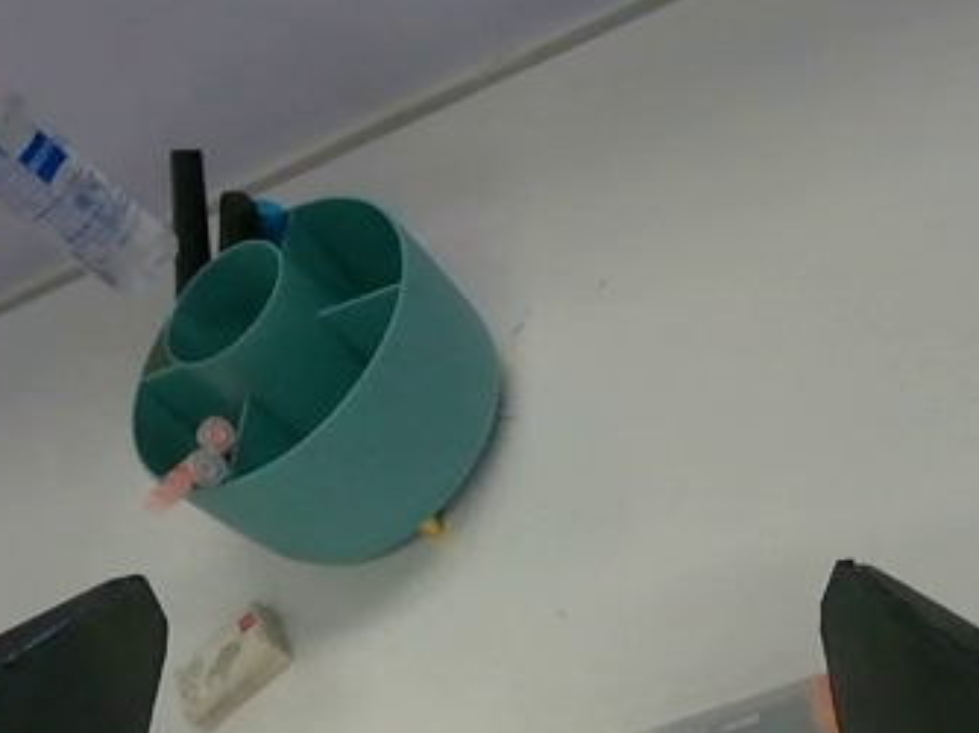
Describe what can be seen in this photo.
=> A teal round holder with several compartments stands on a white surface, with a few pens and dark items inside it. A clear plastic item with blue markings is at the upper left, and a small pale block with a red mark lies below the holder. Two dark gripper fingers show at the lower corners, and part of a grey and orange object is at the bottom edge.
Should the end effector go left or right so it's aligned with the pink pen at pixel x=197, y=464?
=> Left
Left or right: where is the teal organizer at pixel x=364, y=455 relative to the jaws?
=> Left
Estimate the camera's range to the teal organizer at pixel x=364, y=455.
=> 451 mm
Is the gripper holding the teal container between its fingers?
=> No, the gripper's fingers are apart and not touching the container.
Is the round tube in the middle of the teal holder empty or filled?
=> It looks empty
